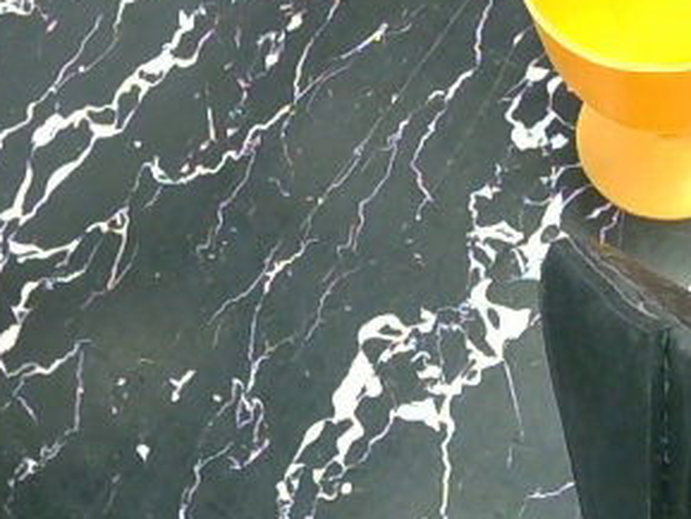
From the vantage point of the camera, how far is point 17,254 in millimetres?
486

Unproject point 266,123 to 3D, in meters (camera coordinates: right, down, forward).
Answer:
(-0.039, -0.067, 0.457)

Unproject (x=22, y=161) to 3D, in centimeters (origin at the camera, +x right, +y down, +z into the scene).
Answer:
(-17.4, -5.3, 49.8)

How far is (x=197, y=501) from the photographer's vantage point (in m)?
0.429

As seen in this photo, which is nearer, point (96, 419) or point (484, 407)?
point (484, 407)

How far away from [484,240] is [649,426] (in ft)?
1.002

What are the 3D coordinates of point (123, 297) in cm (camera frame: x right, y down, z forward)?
(-10.9, 1.8, 46.1)

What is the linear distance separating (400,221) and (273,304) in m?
0.070

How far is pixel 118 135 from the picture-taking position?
1.582ft

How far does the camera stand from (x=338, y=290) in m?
0.429

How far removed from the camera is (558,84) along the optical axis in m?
0.418

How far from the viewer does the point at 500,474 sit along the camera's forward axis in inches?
15.44

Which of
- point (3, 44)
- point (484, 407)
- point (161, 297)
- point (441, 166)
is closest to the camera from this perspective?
point (484, 407)

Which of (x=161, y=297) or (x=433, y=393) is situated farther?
(x=161, y=297)

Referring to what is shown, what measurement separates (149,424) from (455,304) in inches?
5.99

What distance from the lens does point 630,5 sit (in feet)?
1.033

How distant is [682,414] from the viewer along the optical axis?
0.332ft

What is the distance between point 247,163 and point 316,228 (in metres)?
0.050

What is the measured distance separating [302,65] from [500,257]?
0.452ft

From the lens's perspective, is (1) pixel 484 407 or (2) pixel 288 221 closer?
(1) pixel 484 407

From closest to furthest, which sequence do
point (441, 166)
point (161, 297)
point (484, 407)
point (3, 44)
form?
point (484, 407)
point (441, 166)
point (161, 297)
point (3, 44)

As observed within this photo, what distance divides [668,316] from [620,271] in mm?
18

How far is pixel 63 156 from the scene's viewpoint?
19.28 inches
